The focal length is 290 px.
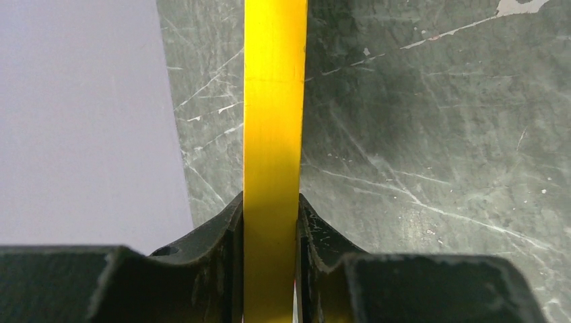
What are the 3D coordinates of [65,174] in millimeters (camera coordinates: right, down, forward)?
(-368, 19, 484)

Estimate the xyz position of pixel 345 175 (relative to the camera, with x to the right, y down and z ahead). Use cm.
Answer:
(7.6, 1.6, 36.2)

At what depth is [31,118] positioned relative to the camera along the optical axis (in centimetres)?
45.6

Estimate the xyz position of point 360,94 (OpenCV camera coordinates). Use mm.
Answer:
(87, -79, 333)

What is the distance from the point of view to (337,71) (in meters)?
0.349

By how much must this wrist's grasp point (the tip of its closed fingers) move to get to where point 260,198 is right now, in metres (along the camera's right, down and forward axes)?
(-0.003, -0.004, -0.039)

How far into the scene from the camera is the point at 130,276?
3.7cm

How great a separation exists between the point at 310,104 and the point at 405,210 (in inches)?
6.92

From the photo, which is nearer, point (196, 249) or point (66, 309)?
point (66, 309)

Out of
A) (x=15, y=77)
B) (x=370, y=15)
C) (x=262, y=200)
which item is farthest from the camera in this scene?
(x=15, y=77)

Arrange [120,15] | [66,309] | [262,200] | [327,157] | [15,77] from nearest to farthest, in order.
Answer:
[66,309], [262,200], [327,157], [15,77], [120,15]

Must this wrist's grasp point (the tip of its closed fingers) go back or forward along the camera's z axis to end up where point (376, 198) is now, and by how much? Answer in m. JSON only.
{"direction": "forward", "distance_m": 0.189}

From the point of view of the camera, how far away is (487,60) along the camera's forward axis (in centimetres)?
24.9

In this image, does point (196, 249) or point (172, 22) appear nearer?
point (196, 249)

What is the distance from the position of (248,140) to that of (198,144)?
500 millimetres

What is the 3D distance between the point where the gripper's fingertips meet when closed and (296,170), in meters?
0.045

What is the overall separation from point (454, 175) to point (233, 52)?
14.39 inches

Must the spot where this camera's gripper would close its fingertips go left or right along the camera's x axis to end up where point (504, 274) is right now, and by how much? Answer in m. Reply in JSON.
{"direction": "right", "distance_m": 0.031}

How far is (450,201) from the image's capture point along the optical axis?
0.285 metres

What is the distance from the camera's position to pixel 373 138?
13.02 inches

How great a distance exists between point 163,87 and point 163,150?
0.135m

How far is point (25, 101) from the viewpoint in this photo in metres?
0.451

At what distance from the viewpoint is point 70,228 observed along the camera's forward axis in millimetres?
484

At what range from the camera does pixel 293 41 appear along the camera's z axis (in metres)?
0.099

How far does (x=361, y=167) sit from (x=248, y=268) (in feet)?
0.849

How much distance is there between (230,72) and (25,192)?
37.0 cm

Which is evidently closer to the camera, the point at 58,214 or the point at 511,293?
the point at 511,293
